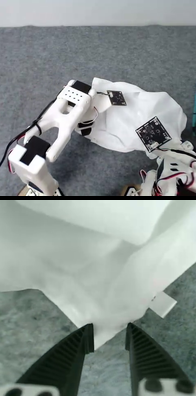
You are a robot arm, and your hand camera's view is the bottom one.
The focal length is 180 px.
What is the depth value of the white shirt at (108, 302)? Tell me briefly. That's 144mm.
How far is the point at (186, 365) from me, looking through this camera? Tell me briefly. About 186mm from the camera.
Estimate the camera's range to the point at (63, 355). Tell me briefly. It's 99mm away.
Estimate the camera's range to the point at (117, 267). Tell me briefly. I'd say 133mm.
